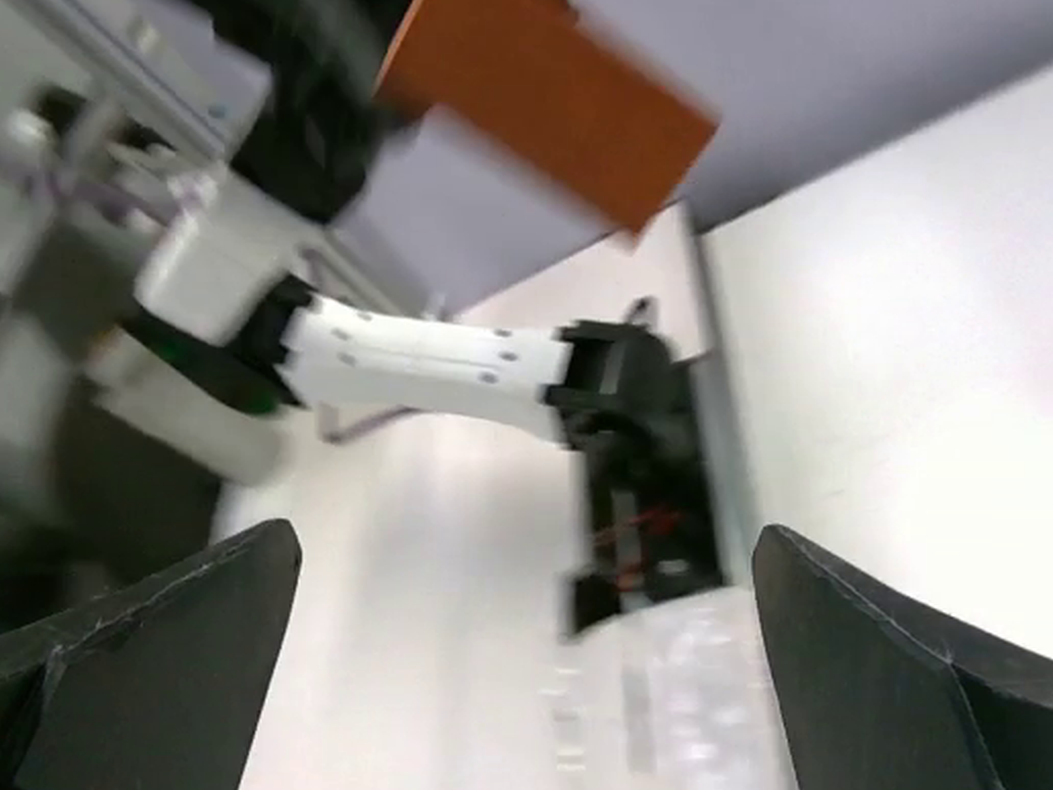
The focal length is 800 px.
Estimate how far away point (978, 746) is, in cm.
7.0
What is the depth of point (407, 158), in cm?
74.2
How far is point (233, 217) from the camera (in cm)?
41.3
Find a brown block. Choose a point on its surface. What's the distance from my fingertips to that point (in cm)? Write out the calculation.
Where the fingertips would meet: pixel (521, 542), depth ≈ 14.9 cm
Brown block: pixel (486, 47), depth ≈ 14.0 cm
Ahead = object depth - fingertip depth = 14.0 - 14.9 = -0.9 cm
Right of the fingertips ≈ -0.6 cm
Down from the fingertips ≈ -8.8 cm
Distance = √(ahead² + right² + down²) = √((-0.9)² + (-0.6)² + (-8.8)²) = 8.9 cm
